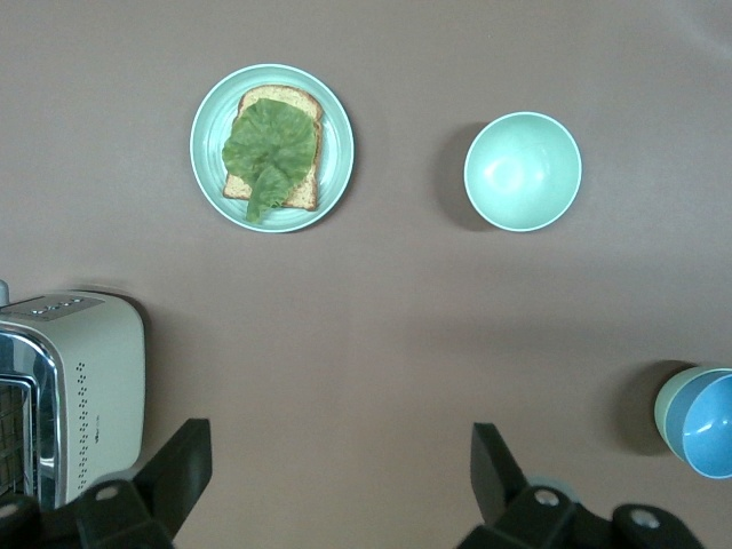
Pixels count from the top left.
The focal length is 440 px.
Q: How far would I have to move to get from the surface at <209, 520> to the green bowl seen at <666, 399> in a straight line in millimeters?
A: 639
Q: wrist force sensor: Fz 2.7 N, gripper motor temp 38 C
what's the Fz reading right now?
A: 2.7 N
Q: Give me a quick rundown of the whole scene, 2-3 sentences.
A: The wrist camera looks down on a grey surface with a toaster at the left and a mint-green plate near the top holding bread with a lettuce leaf. A mint-green bowl sits at the upper right, and a blue bowl or cup is nested in a pale green one at the right edge. The black gripper fingers show along the bottom.
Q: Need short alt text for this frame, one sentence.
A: Overhead view of a grey surface with lettuce on bread on a plate, some bowls, and a toaster.
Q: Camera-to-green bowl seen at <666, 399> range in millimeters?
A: 553
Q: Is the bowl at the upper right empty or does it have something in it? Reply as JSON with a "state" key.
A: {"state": "empty"}
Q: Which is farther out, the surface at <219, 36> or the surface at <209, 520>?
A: surface at <209, 520>
